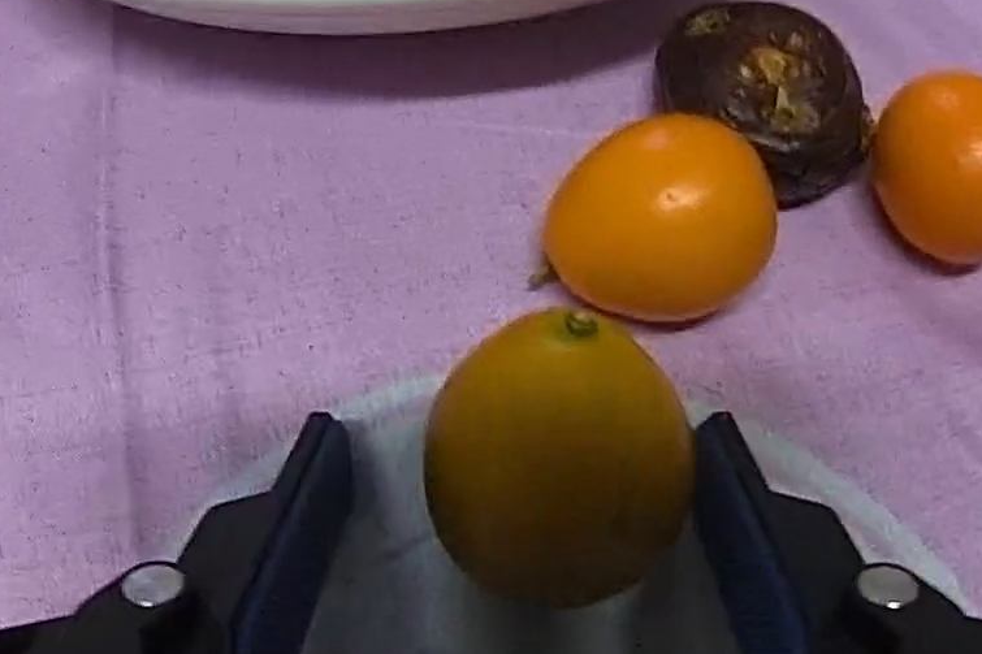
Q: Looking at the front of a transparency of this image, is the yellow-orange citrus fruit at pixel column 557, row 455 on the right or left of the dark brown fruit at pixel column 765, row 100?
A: left
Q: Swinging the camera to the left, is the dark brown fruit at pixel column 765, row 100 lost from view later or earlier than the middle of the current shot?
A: earlier
